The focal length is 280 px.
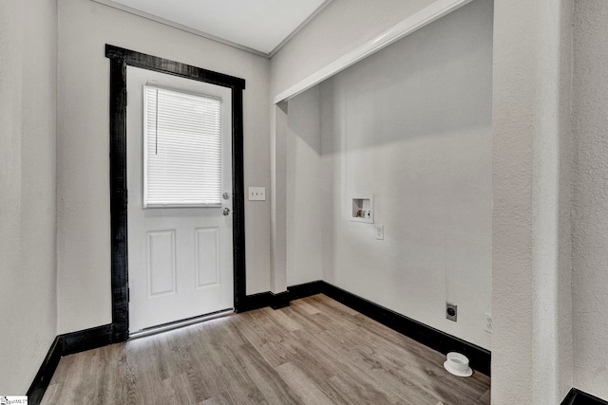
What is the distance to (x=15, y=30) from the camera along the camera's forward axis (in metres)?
1.21

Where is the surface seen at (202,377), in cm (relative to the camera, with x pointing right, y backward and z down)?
(-61, -167, 105)

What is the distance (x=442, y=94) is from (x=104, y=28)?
7.99ft

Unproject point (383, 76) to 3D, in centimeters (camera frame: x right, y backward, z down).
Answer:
(68, -237, -108)

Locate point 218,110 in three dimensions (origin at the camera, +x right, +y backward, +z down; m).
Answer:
(-0.77, -2.48, -0.82)

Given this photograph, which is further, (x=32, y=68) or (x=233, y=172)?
(x=233, y=172)

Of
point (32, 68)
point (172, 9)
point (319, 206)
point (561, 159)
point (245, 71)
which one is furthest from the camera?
point (319, 206)

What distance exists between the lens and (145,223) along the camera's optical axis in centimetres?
218

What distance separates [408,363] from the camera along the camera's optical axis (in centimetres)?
179

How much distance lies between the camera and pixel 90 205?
6.39ft

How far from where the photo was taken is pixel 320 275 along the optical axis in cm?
311

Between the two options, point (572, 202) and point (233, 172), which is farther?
point (233, 172)

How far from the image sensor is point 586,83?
3.81ft

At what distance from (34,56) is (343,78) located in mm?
2295

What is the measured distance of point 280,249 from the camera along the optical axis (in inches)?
107

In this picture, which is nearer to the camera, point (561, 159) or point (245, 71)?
point (561, 159)

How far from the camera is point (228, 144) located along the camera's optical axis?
8.28 feet

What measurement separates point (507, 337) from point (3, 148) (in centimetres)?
201

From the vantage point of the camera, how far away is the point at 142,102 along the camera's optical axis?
2.15 meters

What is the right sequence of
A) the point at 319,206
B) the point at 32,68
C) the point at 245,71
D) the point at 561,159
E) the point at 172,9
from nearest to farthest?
the point at 561,159, the point at 32,68, the point at 172,9, the point at 245,71, the point at 319,206

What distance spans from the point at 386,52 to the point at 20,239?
2.65m

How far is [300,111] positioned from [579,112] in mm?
2232

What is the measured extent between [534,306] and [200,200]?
2237 millimetres
